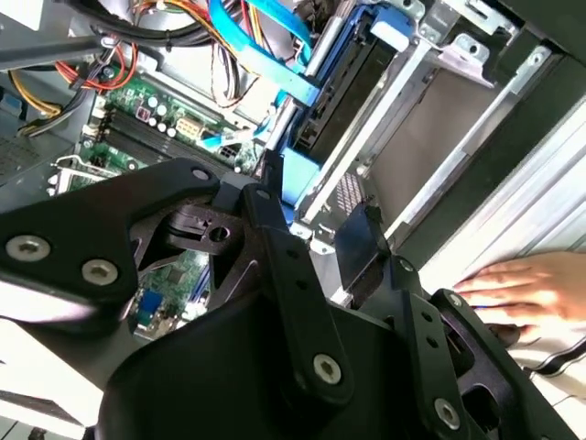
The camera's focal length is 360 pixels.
From where this photo was taken, how far away is the disk @ [343, 87]? Tell me briefly. Approximately 6.7 inches.
Q: distance between the spot at [86, 215] and the disk @ [343, 87]? Tell me briefly. Around 5.2 inches.
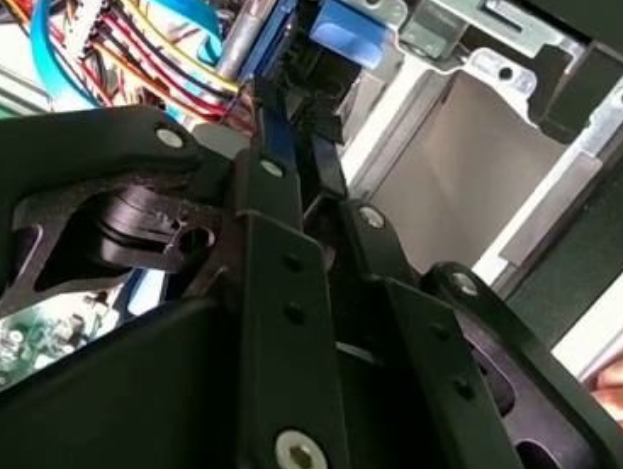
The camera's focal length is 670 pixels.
From where this photo was taken, how far away is the blue rail @ [262, 60]? Tell me briefly. Approximately 6.5 inches.
Q: distance between the spot at [21, 204] and the blue rail @ [262, 60]? Tell me briefly. Around 3.8 inches.
